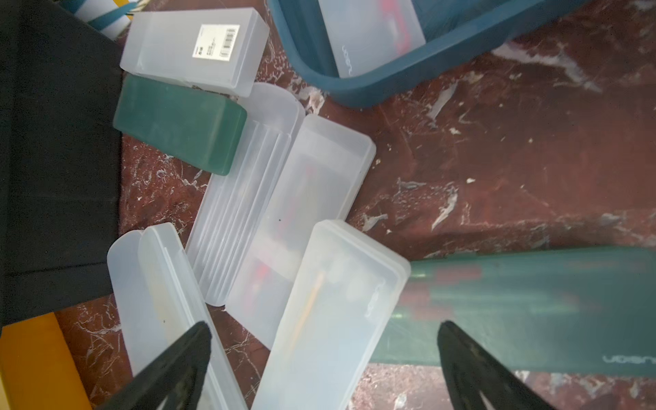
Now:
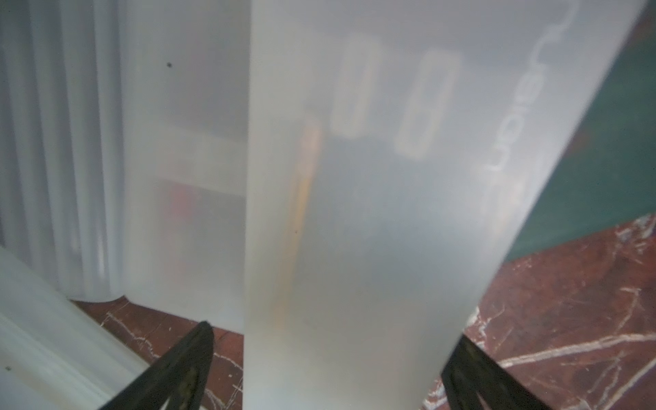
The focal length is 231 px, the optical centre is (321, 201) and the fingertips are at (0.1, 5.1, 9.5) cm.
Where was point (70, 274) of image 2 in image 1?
[203, 287]
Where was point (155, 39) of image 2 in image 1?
[278, 208]
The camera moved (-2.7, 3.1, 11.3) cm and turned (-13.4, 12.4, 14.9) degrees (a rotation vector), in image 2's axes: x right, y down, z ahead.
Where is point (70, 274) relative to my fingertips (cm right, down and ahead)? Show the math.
Same point in image 1: (203, 287)
Lens distortion: small
Corrected for the turn = (203, 287) rotated by (13.4, -12.4, -14.9) degrees = (166, 272)
Shift in x = 166 - 70 = 96 px
Pixels from centre = 166 - 321 = -155 px
Depth = (focal length × move right - pixels from centre × move ahead) / shift = (231 × (-2.7) - (-155) × 11.3) / 96 = (-623.7 - (-1751.5)) / 96 = 1127.8 / 96 = 11.7 cm
Right of the camera ≈ -12.8 cm
Down from the camera ≈ 3.5 cm
Offset = (right, down, depth) - fingertips = (-12.8, 3.5, 11.7) - (0.1, 5.1, 9.5) = (-12.9, -1.6, 2.2) cm
Would the fingertips close on that exact spot? no
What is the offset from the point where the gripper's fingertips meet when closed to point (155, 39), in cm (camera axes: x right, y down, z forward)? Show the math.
Same point in image 1: (278, 208)
Lens distortion: small
Corrected for the turn = (278, 208) rotated by (13.4, -12.4, -14.9) degrees = (219, 171)
Shift in y = 171 - 39 = 132 px
Pixels from centre = 171 - 201 = -30 px
Depth = (focal length × move down - pixels from centre × move ahead) / shift = (231 × 3.1 - (-30) × 11.3) / 132 = (716.1 - (-339)) / 132 = 1055.1 / 132 = 8.0 cm
Right of the camera ≈ -5.8 cm
Down from the camera ≈ -5.3 cm
Offset = (right, down, depth) - fingertips = (-5.8, -5.3, 8.0) - (0.1, 5.1, 9.5) = (-5.9, -10.4, -1.5) cm
Would the fingertips close on that exact spot? no
